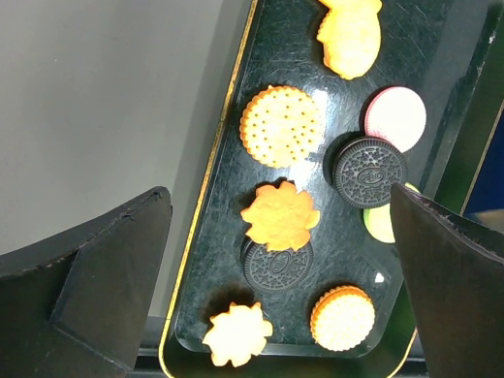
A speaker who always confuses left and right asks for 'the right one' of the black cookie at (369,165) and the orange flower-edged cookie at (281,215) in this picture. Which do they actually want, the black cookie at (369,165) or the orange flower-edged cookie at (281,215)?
the orange flower-edged cookie
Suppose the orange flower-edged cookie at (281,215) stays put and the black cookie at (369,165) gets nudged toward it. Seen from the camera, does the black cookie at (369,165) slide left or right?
left
